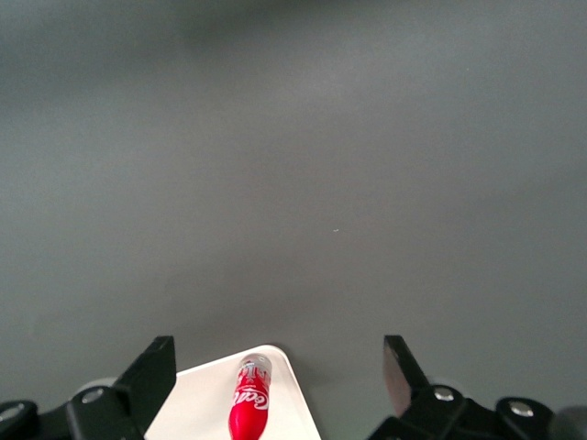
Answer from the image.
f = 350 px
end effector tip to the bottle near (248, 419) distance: 342 millimeters
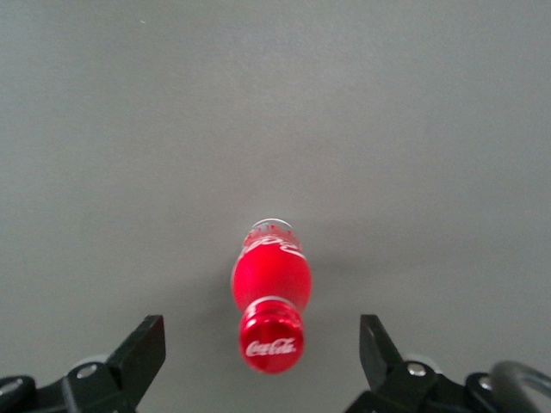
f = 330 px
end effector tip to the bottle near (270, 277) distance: 28 millimeters
